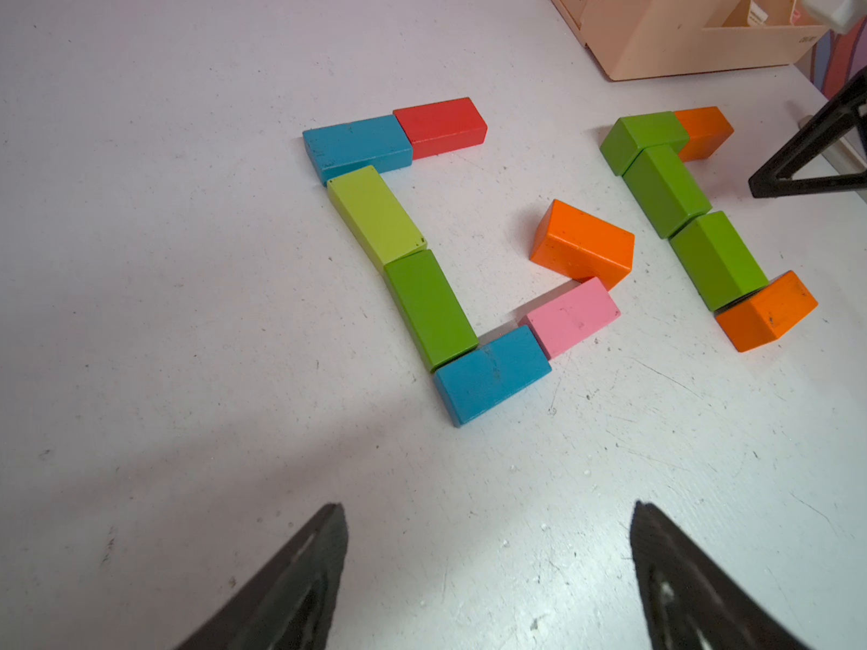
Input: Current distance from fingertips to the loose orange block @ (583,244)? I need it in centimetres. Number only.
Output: 17.1
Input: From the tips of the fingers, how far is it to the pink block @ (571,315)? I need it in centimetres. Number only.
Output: 14.5
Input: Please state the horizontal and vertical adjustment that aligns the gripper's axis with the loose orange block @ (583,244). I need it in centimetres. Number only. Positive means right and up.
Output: 6.0, 2.5
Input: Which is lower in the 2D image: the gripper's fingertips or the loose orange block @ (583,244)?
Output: the gripper's fingertips
